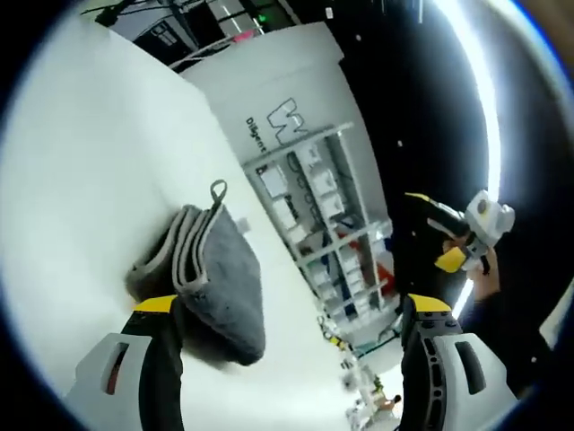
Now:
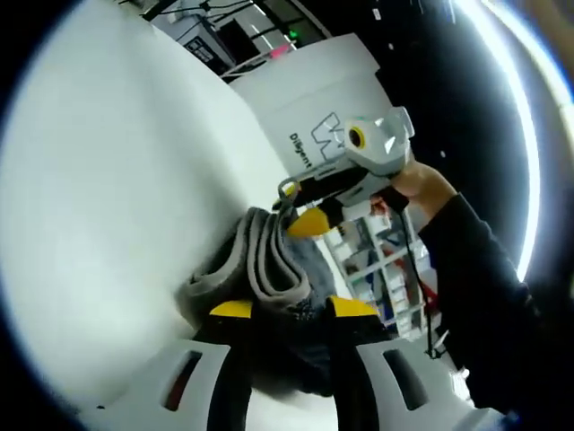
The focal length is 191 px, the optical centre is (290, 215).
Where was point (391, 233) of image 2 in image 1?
[345, 217]
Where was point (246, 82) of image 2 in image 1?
[206, 66]
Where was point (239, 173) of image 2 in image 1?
[178, 171]
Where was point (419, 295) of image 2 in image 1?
[375, 277]
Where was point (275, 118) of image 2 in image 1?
[233, 103]
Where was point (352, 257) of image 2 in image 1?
[306, 239]
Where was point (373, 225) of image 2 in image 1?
[326, 209]
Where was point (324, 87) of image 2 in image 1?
[284, 73]
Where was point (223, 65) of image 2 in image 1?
[186, 49]
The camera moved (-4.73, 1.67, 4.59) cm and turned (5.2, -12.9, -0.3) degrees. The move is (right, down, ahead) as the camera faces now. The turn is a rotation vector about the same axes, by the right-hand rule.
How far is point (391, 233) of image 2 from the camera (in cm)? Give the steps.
In image 1: (345, 217)
Lens distortion: too large to triangulate
Depth ≈ 300.6 cm
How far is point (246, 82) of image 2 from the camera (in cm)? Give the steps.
In image 1: (206, 66)
Lens distortion: too large to triangulate
Depth ≈ 212.0 cm
